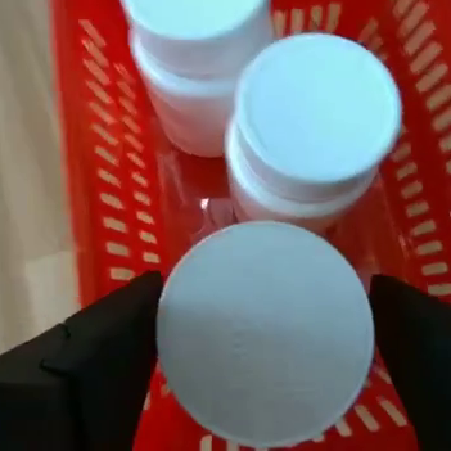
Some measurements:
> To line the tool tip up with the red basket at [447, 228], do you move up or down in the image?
up
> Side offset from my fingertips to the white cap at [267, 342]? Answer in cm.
left by 0.4 centimeters
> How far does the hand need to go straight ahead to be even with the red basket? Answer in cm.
2.4 centimeters
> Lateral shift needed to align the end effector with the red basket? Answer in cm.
right by 5.6 centimeters
